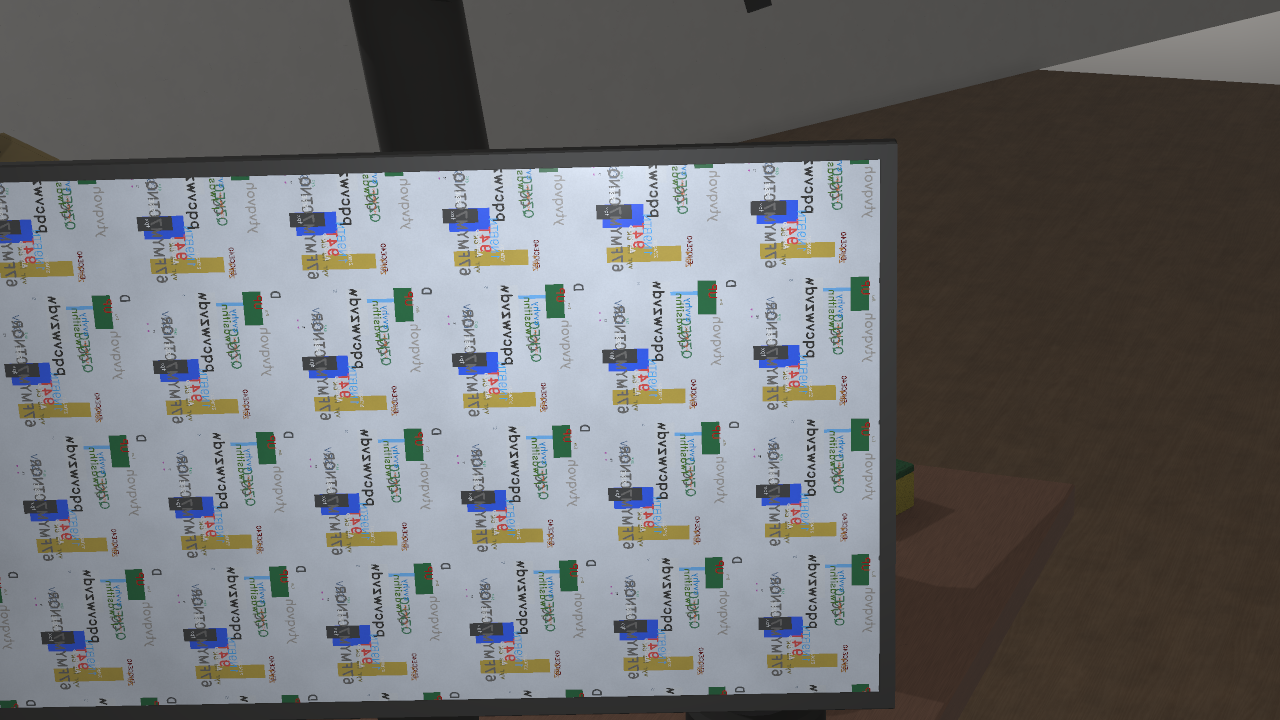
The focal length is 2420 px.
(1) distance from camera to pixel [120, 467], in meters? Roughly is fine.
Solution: 1.3 m
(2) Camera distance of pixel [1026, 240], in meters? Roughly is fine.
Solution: 5.0 m
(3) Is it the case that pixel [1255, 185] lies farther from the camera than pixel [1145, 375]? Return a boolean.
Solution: true
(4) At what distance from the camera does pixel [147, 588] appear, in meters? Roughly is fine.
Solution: 1.3 m
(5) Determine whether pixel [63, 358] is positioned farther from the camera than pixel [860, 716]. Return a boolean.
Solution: false
